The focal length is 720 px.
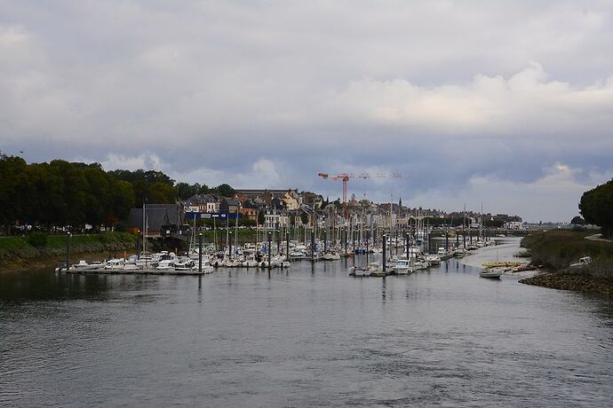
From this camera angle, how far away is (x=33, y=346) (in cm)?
4119

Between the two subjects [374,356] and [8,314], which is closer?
[374,356]

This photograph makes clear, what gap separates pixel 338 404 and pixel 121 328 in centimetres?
2217

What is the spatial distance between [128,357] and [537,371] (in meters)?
21.2

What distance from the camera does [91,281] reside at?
79625mm

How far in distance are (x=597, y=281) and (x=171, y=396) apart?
52.8 metres

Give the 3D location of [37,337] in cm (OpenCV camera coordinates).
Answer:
(-1626, 809, 4381)

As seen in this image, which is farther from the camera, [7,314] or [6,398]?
[7,314]

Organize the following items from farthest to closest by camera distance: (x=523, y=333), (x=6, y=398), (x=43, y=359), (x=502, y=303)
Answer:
(x=502, y=303)
(x=523, y=333)
(x=43, y=359)
(x=6, y=398)

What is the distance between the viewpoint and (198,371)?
35.5 metres

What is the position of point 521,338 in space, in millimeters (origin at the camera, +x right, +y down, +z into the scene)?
(13249, 8311, 44719)

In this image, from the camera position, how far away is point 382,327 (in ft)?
159

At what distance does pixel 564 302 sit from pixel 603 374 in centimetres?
2696

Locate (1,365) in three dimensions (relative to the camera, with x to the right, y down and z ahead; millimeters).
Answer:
(-15368, 8165, 36469)

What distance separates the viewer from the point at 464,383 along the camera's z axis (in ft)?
109

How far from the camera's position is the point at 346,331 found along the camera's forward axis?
154 feet

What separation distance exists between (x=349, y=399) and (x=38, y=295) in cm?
4184

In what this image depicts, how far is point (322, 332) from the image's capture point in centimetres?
4634

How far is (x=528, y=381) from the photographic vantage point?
111ft

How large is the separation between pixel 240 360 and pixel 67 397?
9.61 m

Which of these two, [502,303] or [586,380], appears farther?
[502,303]

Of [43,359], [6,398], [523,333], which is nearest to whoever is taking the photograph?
[6,398]

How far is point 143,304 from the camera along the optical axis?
59.8m
